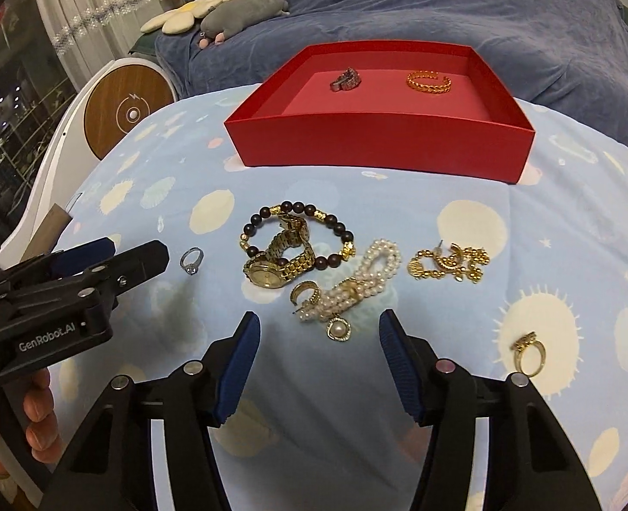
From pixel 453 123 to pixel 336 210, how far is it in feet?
0.33

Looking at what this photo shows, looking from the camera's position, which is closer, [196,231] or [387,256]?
[387,256]

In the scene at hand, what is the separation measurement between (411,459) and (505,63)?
82.0 centimetres

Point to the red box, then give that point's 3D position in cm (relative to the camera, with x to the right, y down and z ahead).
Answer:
[382,146], at (4.9, -7.7, 17.4)

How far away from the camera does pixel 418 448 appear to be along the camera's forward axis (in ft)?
0.31

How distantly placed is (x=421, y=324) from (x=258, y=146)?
179 mm

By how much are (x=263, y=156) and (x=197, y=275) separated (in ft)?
0.37

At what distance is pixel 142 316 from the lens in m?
0.17

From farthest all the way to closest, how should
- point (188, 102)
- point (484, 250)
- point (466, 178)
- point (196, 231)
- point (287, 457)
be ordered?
point (188, 102) → point (196, 231) → point (466, 178) → point (484, 250) → point (287, 457)

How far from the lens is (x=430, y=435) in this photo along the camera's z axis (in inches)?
3.74

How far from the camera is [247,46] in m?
0.71

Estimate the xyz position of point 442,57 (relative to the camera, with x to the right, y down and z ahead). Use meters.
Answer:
(0.175, -0.267, 0.256)

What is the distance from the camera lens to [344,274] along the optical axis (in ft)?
0.50

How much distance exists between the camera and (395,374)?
0.303ft

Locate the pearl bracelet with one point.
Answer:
(361,287)

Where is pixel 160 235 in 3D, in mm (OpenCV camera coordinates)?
(-137, -17, 209)

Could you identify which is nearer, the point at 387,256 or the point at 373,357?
the point at 373,357

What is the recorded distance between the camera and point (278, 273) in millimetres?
148

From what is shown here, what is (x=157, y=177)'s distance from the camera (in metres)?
0.27
